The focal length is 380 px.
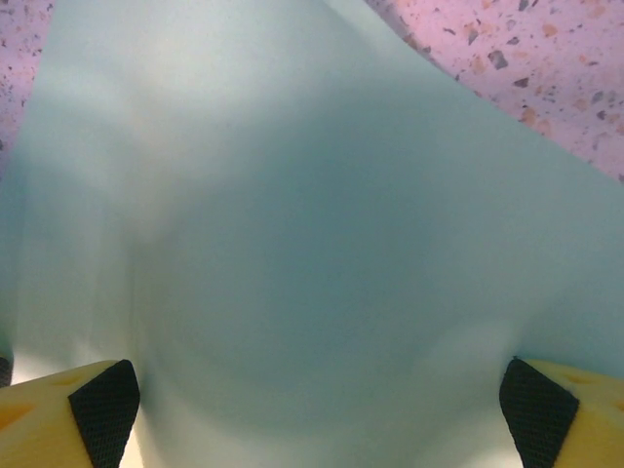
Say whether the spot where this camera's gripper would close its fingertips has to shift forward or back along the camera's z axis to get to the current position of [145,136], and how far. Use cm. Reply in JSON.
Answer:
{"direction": "forward", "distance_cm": 1.9}

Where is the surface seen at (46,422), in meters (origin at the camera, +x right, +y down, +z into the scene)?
(-0.046, 0.032, 0.065)

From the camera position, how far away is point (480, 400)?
9.5 cm

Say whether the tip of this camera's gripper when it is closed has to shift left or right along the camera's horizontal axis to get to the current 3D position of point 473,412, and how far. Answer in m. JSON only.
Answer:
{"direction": "right", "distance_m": 0.039}

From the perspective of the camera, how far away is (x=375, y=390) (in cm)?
10.2

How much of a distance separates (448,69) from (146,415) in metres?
0.133

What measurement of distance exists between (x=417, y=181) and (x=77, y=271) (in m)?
0.109

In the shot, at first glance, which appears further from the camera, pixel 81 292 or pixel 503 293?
pixel 81 292

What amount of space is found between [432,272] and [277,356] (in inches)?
1.91

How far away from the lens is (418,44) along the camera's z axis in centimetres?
9.2

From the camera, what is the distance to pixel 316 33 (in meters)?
0.098

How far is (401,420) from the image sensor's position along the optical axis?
0.331ft

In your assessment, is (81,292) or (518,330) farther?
(81,292)

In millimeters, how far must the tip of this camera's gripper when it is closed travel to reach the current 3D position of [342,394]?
15

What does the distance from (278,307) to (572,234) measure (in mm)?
75

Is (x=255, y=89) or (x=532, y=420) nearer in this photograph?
(x=532, y=420)

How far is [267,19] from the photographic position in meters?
0.101

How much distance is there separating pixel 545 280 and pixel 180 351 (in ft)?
0.333

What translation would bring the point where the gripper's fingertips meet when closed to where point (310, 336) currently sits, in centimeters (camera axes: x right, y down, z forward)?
(-0.2, -0.7, 1.2)

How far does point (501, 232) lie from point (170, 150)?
3.63 inches

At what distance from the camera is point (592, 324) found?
8.8 cm

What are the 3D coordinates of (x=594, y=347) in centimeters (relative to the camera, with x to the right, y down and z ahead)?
(6.6, 2.6, 8.8)

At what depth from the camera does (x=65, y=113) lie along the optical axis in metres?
0.119

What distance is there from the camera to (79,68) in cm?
11.6

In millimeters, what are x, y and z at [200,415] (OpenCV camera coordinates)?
(-35, 54, 116)
